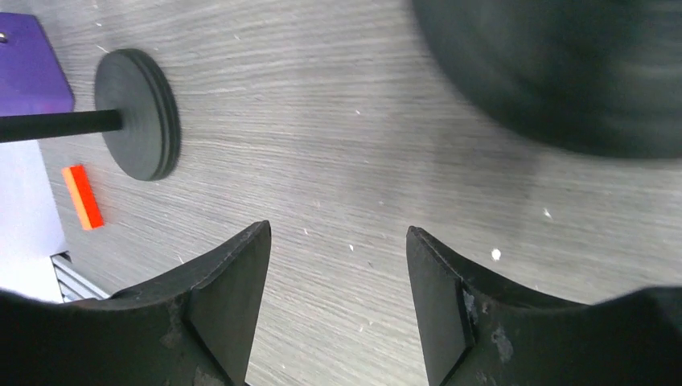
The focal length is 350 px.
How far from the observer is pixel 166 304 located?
0.07 meters

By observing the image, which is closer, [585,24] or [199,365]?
[199,365]

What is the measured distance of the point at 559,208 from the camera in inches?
5.46

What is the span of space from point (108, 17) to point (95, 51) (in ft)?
0.15

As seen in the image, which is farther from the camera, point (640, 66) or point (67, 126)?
point (67, 126)

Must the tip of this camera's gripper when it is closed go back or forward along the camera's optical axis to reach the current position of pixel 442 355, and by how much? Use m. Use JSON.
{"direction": "back", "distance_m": 0.053}

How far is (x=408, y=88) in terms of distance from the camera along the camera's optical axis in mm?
161

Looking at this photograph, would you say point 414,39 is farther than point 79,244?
No

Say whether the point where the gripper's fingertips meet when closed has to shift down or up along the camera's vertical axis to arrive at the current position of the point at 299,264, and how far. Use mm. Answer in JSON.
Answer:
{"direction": "down", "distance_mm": 31}

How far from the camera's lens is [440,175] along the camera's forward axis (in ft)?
0.54

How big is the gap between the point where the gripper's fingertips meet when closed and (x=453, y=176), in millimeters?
60

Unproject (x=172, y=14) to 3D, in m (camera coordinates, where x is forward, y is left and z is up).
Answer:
(0.240, 0.119, 0.125)

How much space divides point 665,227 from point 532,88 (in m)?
0.07

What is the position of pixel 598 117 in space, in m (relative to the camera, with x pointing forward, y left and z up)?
(0.124, -0.092, 0.028)

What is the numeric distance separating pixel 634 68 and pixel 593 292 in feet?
0.28

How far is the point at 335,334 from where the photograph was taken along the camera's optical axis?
232mm

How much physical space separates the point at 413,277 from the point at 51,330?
0.11m

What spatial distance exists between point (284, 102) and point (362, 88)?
5.4cm

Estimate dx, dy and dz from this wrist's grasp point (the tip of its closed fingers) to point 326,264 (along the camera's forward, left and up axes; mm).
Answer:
(71, 7, -27)

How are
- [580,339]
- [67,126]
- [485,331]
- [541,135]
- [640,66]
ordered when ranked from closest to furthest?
[580,339] < [485,331] < [640,66] < [541,135] < [67,126]

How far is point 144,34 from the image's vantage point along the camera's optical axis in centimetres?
26.5

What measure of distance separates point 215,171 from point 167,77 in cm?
8.1

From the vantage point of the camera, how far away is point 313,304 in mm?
237

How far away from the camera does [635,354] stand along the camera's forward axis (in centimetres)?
3.8

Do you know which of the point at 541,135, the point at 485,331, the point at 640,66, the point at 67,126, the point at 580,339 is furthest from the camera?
the point at 67,126

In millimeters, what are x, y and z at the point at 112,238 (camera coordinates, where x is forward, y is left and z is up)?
(406, 271, -52)

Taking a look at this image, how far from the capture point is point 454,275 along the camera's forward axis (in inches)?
3.56
